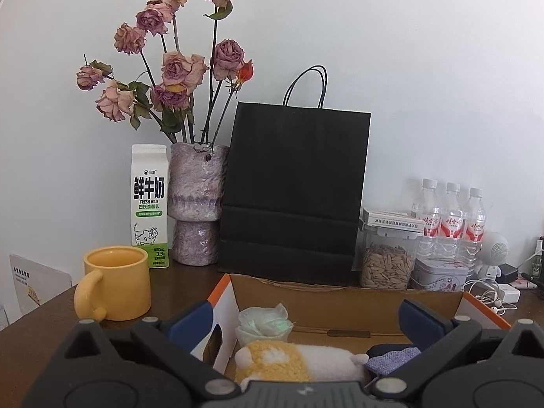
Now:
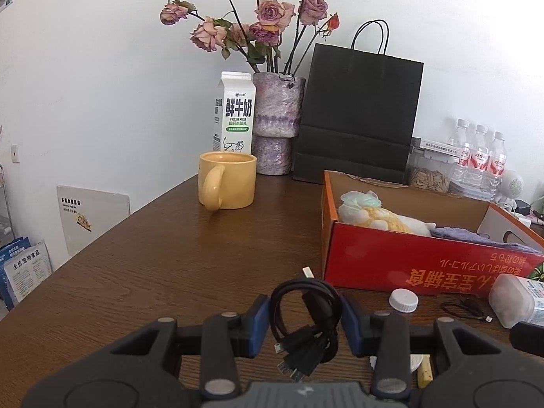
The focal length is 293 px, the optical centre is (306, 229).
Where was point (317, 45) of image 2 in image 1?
[239, 104]
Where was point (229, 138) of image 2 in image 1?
[141, 224]
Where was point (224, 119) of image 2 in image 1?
[133, 203]
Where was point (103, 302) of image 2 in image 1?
out of view
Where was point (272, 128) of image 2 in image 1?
[189, 211]
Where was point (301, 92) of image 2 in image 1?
[225, 165]
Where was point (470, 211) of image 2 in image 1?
[437, 306]
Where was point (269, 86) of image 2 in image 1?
[184, 160]
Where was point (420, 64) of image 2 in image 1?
[367, 115]
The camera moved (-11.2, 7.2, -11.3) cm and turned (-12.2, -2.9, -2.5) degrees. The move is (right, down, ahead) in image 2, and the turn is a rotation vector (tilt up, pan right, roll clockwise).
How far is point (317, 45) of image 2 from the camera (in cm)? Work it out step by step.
Match in image 1: (239, 104)
Lens distortion: too large to triangulate
Depth ≈ 56.4 cm
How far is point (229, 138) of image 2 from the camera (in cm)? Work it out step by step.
Match in image 1: (141, 224)
Lens distortion: too large to triangulate
Depth ≈ 59.0 cm
